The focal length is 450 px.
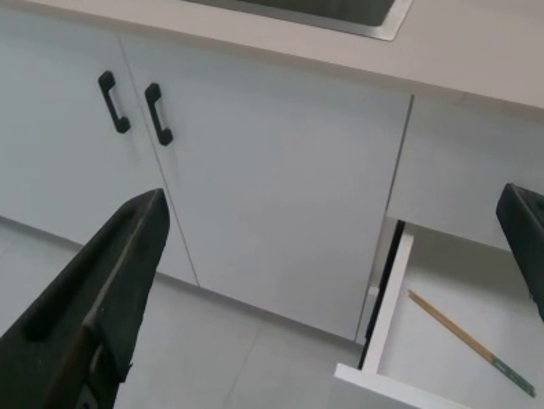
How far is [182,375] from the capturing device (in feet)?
3.319

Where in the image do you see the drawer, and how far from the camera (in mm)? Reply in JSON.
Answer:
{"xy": [455, 380], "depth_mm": 648}

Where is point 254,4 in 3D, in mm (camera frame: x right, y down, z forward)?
(-22, -250, 573)

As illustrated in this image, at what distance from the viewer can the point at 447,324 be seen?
70.3 cm

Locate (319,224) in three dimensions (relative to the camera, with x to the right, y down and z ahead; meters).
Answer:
(0.076, 0.031, 0.714)

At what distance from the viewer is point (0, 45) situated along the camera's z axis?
2.315 feet

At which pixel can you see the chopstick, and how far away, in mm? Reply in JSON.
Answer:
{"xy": [467, 341], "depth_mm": 683}

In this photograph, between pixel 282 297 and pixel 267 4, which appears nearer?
pixel 267 4

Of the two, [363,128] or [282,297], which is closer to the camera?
[363,128]

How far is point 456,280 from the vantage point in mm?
755

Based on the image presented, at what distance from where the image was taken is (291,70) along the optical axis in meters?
0.522

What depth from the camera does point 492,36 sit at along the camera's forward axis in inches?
20.69

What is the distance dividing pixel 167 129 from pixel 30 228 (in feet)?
2.701

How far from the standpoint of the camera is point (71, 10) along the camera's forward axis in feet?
1.884

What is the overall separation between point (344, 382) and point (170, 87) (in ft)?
1.440

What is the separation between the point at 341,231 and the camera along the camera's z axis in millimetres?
704

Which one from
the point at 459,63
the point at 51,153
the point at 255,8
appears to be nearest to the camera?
the point at 459,63

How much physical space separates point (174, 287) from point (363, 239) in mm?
612

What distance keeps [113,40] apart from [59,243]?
2.690 ft
